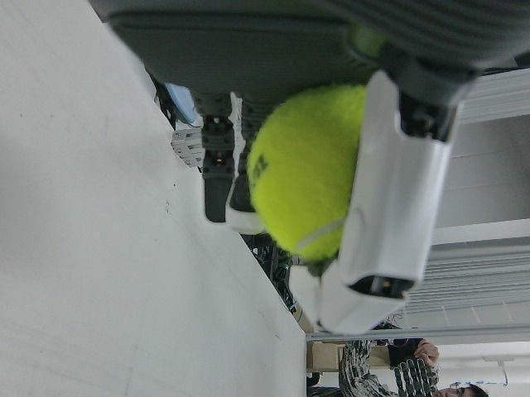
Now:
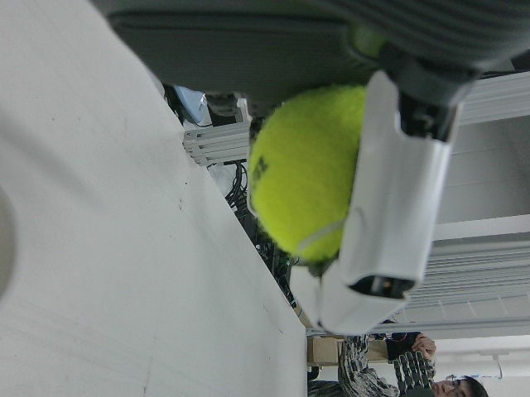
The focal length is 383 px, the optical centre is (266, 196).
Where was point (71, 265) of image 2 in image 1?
[39, 271]
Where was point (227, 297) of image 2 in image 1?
[219, 303]
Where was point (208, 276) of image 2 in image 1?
[197, 281]
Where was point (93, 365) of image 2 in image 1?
[62, 379]
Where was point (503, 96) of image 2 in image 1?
[506, 93]
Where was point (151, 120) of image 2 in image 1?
[135, 118]
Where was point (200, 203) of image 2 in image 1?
[190, 205]
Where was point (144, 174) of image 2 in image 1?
[127, 174]
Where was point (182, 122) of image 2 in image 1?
[174, 122]
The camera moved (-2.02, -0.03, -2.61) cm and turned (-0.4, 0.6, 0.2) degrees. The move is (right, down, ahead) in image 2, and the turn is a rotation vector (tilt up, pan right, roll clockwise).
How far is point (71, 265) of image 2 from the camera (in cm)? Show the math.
Match in image 1: (39, 271)
Lens distortion: small
Corrected for the turn = (39, 271) rotated by (0.4, -0.6, -0.2) degrees = (34, 269)
Disparity in x = 34 - 71 = -37 px
Pixels from centre = 34 - 266 = -232 px
Depth = (focal length * move right - pixels from centre * move ahead) / disparity = (383 * (-2.02) - (-232) * (-2.61)) / (-37) = (-773.66 - 605.52) / (-37) = -1379.18 / (-37) = 37.3 cm
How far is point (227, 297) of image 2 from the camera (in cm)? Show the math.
Match in image 1: (219, 303)
Lens distortion: small
Corrected for the turn = (219, 303) rotated by (0.4, -0.6, -0.2) degrees = (215, 300)
Disparity in x = 215 - 227 = -12 px
Pixels from centre = 215 - 266 = -51 px
Depth = (focal length * move right - pixels from centre * move ahead) / disparity = (383 * (-2.02) - (-51) * (-2.61)) / (-12) = (-773.66 - 133.11) / (-12) = -906.77 / (-12) = 75.6 cm
